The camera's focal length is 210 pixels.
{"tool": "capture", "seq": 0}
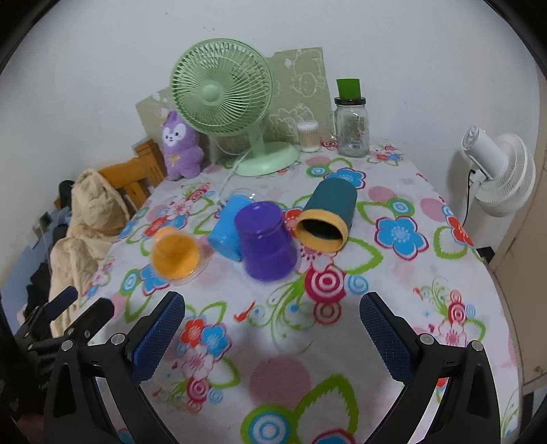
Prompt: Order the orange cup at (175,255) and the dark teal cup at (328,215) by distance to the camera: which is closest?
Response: The dark teal cup

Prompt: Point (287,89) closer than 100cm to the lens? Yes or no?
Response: Yes

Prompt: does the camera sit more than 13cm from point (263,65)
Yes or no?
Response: Yes

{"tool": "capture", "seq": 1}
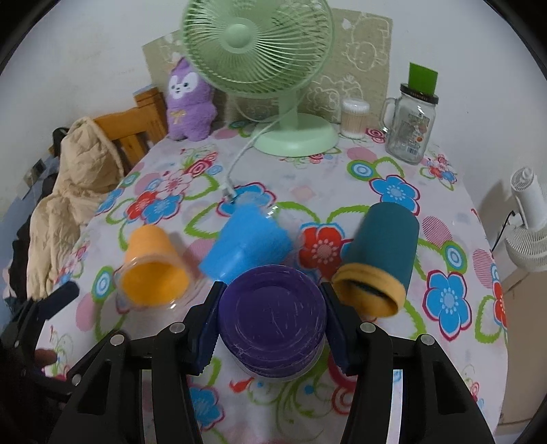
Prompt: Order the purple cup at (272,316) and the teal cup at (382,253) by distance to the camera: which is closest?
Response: The purple cup

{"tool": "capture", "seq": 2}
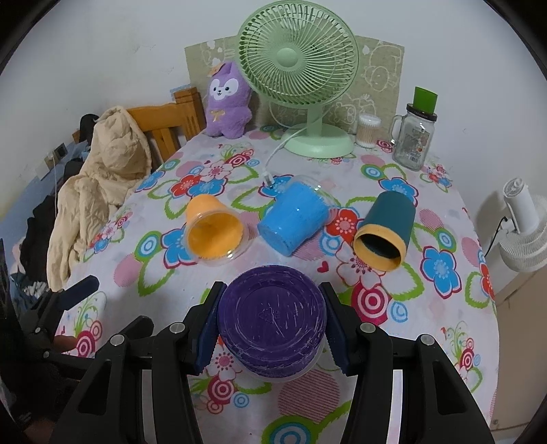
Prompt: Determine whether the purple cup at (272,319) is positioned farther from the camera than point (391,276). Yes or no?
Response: No

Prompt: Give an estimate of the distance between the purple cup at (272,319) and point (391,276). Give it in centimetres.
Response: 20.4cm

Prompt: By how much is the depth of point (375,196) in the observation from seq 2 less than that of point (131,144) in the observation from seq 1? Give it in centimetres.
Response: 21.9cm

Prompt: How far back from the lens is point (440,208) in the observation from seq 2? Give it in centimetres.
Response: 30.0cm

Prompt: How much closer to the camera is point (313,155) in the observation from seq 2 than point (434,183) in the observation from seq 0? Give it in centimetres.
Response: 17.4cm

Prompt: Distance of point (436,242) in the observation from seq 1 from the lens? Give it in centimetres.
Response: 21.1cm

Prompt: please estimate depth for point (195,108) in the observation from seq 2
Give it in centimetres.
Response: 52.3cm

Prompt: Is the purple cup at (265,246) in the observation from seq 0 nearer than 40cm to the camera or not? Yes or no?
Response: Yes

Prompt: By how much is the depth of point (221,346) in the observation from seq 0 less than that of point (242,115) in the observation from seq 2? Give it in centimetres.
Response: 26.8cm

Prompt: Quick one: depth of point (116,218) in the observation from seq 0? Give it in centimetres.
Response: 68.3cm

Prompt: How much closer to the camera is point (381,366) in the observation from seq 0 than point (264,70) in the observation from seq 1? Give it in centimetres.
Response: 6.1cm

